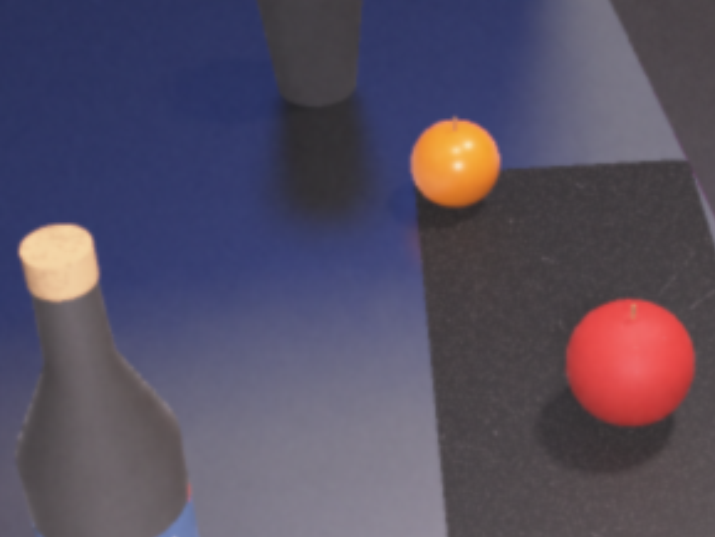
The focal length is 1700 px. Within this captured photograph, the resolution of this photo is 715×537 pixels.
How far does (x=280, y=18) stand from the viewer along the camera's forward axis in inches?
51.15

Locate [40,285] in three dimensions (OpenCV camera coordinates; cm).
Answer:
(-13.2, 0.7, 72.5)

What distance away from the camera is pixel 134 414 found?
772 millimetres

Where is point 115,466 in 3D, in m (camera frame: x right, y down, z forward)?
(-0.108, 0.089, 0.769)

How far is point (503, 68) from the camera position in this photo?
4.538ft

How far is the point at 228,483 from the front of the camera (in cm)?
103.4

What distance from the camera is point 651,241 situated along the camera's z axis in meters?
1.196

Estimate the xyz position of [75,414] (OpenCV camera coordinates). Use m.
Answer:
(-0.124, 0.065, 0.760)

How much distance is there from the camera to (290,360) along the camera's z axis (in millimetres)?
1119

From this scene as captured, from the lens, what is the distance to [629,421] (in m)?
1.025

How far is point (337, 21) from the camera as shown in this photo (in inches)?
51.23

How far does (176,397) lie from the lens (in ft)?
3.599

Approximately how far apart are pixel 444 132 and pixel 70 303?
20.75 inches
